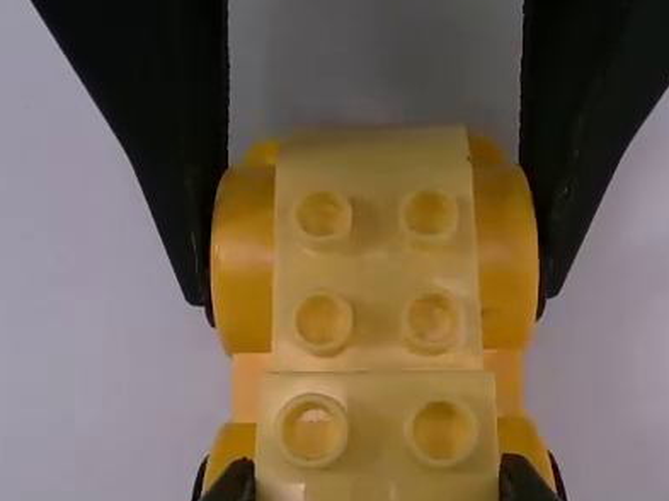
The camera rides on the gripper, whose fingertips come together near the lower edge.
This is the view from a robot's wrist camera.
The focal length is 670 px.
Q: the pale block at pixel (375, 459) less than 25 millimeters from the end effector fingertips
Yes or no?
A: yes
